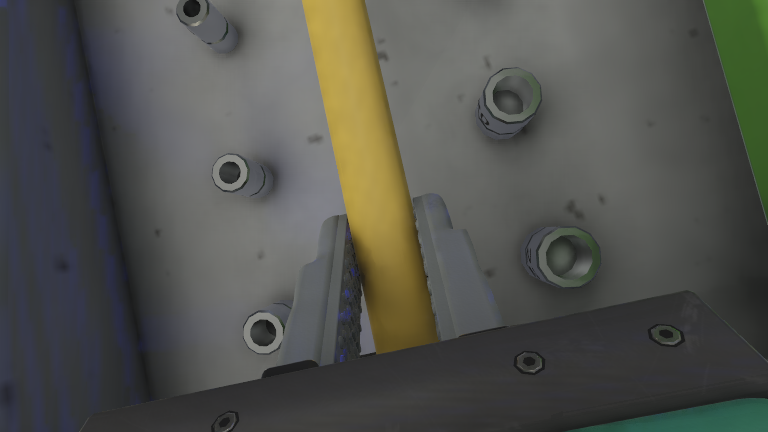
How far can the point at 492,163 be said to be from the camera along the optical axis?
0.829 ft

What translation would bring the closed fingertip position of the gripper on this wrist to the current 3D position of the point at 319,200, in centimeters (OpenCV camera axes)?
(-3.9, -1.4, 9.6)

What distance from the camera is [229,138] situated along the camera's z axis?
0.268 m

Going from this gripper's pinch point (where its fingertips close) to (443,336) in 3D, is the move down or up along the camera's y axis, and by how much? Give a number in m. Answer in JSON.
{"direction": "down", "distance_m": 0.022}

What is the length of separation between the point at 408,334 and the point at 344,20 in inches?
4.36

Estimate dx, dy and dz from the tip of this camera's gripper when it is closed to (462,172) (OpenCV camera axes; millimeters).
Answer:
(44, -29, 89)

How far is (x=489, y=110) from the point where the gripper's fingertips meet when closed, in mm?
92

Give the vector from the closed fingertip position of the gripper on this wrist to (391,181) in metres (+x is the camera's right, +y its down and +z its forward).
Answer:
(0.002, -0.016, -0.016)

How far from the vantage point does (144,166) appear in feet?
0.894

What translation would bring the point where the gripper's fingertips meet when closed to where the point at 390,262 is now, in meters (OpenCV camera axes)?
(0.001, 0.011, -0.020)

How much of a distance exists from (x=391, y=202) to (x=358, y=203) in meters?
0.011

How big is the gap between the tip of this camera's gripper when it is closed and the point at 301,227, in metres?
0.109

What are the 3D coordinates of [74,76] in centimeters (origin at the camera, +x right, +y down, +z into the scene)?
(-18.8, -8.5, 26.7)

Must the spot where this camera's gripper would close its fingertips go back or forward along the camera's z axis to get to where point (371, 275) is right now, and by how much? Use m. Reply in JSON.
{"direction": "back", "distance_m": 0.019}

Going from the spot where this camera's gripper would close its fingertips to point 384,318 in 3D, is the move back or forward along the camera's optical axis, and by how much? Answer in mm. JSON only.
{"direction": "back", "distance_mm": 21}

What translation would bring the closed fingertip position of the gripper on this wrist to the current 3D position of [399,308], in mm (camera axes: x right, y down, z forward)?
(4, 26, -22)

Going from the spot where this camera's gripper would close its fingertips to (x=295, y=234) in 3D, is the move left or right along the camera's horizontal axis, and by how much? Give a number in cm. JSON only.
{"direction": "left", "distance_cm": 5.4}

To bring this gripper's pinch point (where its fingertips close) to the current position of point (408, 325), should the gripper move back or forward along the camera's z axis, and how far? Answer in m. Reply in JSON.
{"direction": "back", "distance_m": 0.023}

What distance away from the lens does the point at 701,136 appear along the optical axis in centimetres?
24.2

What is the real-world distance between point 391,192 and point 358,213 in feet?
0.043
